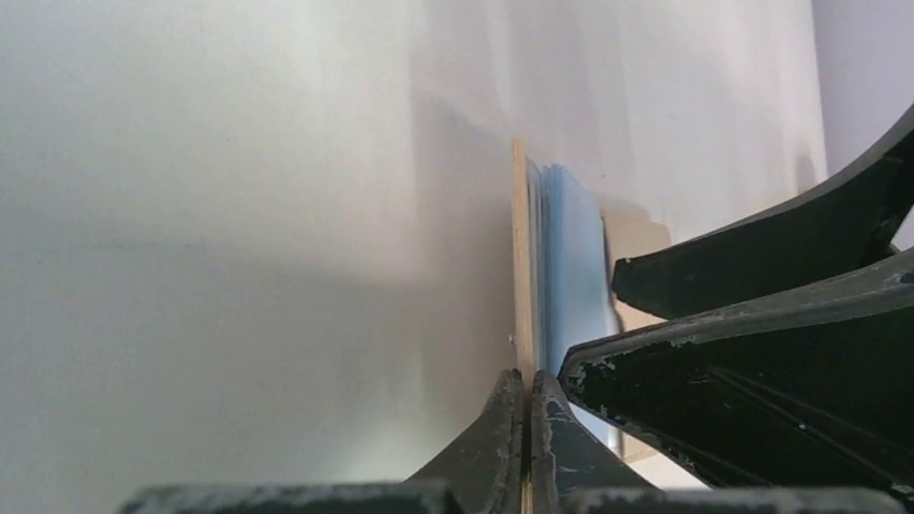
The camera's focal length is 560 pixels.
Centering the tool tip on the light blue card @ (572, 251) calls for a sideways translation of 1.4cm to the right.
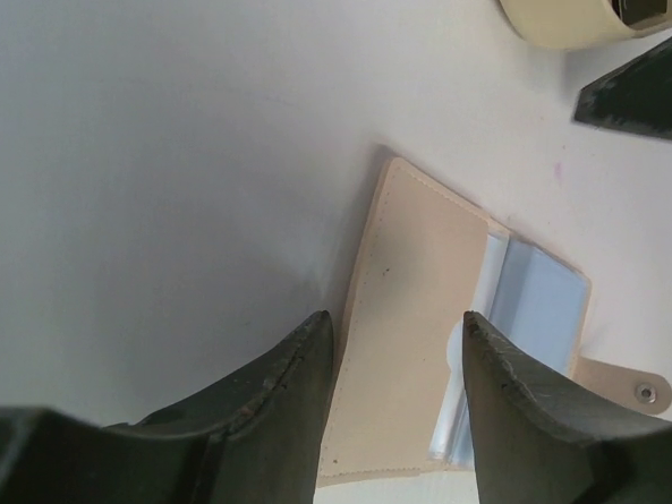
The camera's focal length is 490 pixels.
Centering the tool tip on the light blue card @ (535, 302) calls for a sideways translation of 6.8cm to the right.
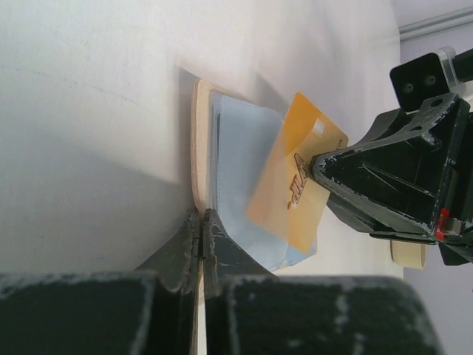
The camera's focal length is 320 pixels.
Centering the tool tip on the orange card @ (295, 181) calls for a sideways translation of 5.7cm to the right.
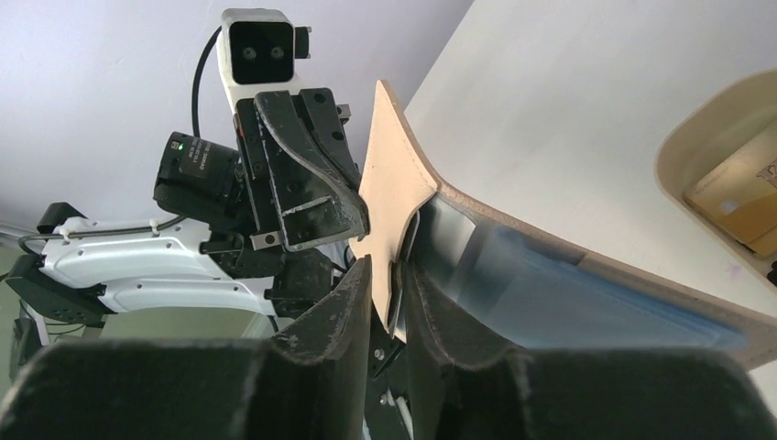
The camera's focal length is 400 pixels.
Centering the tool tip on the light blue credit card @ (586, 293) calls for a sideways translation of 6.1cm to the right.
